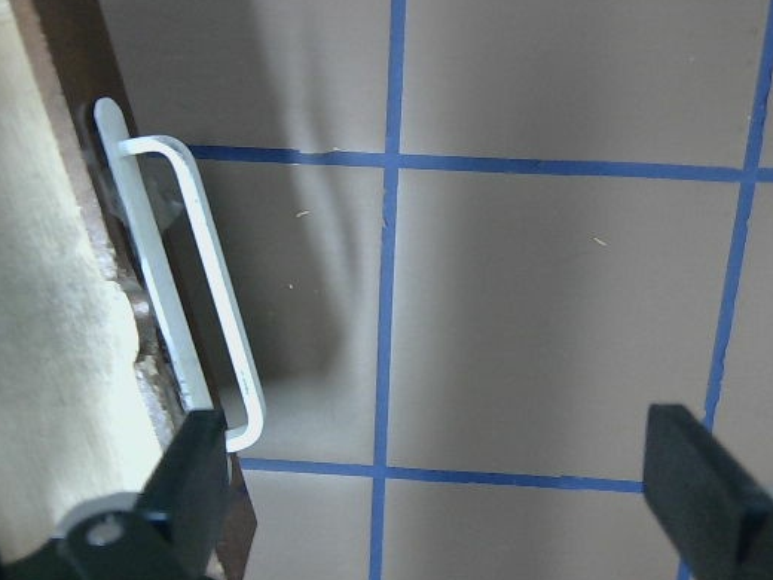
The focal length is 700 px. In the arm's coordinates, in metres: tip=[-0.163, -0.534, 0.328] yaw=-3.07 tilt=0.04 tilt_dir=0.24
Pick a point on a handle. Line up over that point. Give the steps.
Handle: pixel (121, 146)
Spot straight below the gripper: (431, 208)
Gap right in the picture: about -0.141 m
Gap up in the picture: about 0.054 m
Picture right, in the arm's axes = (cos(yaw), sin(yaw)) = (cos(-3.07), sin(-3.07)) = (-0.997, -0.072)
Picture up, in the arm's axes = (-sin(yaw), cos(yaw)) = (0.072, -0.997)
Move = gap right * picture right + gap up * picture up = -0.141 * (-0.997, -0.072) + 0.054 * (0.072, -0.997) = (0.144, -0.044) m
New position = tip + move = (-0.163, -0.534) + (0.144, -0.044) = (-0.019, -0.578) m
Distance to move = sqrt(0.144^2 + (-0.044)^2) = 0.151 m
Lined up to begin with (within 0.02 m)? 0.151 >= 0.02, so no
